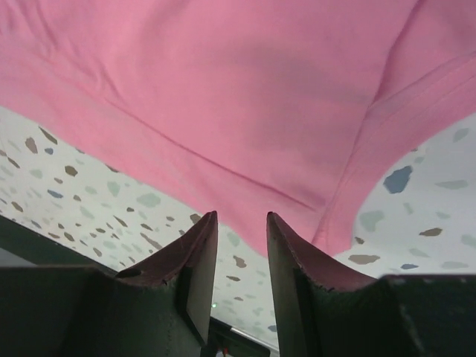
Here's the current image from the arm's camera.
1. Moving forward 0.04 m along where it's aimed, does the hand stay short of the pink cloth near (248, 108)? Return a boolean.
true
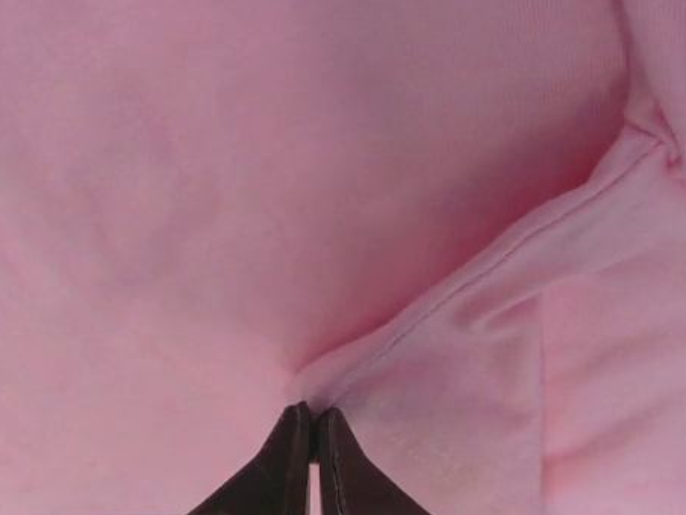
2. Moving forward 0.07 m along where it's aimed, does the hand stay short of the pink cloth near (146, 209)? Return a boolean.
false
